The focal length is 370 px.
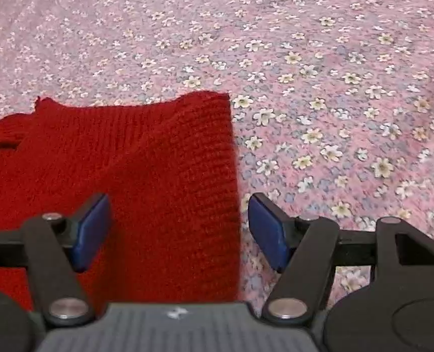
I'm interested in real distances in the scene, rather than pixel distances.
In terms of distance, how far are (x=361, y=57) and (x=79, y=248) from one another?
8.33 inches

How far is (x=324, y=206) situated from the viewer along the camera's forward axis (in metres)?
0.175

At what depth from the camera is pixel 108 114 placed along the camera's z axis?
0.223 meters

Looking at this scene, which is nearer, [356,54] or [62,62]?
[356,54]

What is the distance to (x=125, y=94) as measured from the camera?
0.829ft

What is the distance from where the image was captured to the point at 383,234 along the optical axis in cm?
8.7

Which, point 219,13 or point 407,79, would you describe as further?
point 219,13

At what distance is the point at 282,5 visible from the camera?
0.911ft

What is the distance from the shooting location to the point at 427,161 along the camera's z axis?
0.174 metres

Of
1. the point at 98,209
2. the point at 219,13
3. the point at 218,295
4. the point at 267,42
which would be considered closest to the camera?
the point at 98,209

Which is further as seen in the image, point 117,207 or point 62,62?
point 62,62

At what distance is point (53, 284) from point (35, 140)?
188 millimetres

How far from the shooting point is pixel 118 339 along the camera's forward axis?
0.174ft

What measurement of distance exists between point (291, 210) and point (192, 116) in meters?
0.066

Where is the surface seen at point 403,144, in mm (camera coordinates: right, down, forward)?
(100, -13, 183)

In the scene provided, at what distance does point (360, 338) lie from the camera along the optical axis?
53 millimetres

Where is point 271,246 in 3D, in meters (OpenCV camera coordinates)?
(0.016, 0.021, 0.109)

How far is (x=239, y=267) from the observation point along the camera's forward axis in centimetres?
14.6

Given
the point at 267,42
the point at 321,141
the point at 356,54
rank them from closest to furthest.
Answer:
1. the point at 321,141
2. the point at 356,54
3. the point at 267,42

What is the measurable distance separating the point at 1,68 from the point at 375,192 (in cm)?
34.0

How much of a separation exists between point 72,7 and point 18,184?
0.241 meters

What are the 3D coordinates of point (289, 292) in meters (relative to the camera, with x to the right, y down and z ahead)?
(0.014, 0.022, 0.068)

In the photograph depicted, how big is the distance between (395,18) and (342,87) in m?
0.090
